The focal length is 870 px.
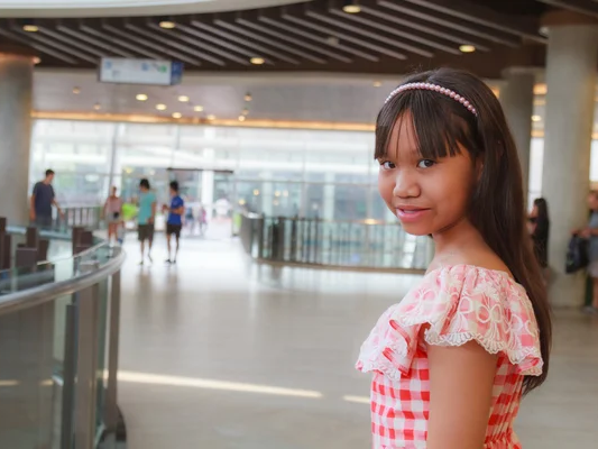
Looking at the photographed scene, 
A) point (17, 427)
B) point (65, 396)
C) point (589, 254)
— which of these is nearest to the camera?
point (17, 427)

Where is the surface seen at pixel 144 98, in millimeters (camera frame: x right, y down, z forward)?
(-4345, -3542, 24421)

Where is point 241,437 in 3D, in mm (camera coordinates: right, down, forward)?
(-333, 1236, 5052)

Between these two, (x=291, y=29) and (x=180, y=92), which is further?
(x=180, y=92)

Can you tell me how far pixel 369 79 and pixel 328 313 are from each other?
8614 mm

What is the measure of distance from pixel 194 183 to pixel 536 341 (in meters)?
31.4

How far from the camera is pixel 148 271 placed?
15.4 metres

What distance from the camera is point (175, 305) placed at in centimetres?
1072

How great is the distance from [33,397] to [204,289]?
9.75 metres

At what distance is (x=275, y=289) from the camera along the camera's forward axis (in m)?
13.6

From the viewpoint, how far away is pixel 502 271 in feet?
4.24

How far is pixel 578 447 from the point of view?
509cm

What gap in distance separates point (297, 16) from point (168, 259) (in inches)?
250

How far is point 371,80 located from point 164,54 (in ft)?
14.4

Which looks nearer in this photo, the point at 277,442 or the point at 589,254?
the point at 277,442

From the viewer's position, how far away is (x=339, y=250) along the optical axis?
20145 millimetres

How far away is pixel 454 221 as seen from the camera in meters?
1.31

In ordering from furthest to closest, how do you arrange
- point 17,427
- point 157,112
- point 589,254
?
point 157,112, point 589,254, point 17,427

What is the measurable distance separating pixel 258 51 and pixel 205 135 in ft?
50.7

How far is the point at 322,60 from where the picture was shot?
1665cm

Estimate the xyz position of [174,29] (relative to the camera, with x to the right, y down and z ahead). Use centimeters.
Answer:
(-211, -329, 1471)

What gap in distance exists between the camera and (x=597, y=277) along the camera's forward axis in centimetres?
1170

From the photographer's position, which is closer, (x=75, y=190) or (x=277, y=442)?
(x=277, y=442)
